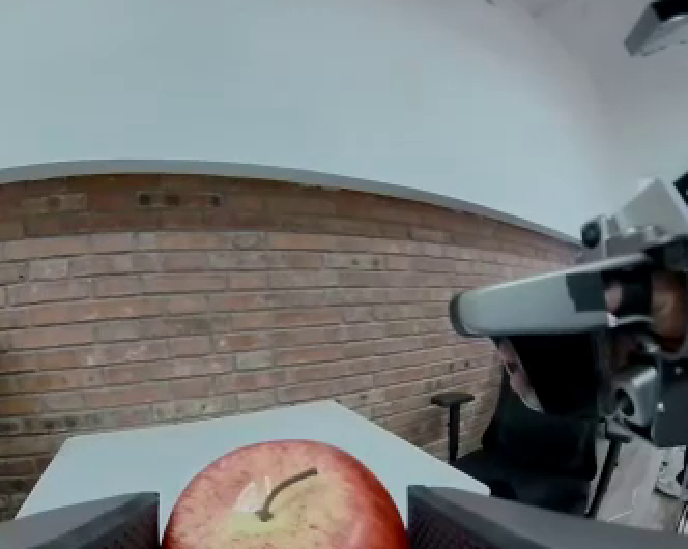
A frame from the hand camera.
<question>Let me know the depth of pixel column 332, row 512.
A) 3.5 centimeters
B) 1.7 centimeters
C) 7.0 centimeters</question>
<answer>C</answer>
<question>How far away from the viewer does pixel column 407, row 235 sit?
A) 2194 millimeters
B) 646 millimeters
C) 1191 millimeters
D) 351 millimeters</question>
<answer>C</answer>
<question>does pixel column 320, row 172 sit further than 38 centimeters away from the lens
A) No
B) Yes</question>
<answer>B</answer>
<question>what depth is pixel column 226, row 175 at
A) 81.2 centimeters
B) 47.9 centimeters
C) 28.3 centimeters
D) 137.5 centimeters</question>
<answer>A</answer>
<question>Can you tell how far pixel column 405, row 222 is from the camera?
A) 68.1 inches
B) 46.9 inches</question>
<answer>B</answer>
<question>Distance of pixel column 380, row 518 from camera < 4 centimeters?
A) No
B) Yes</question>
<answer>A</answer>
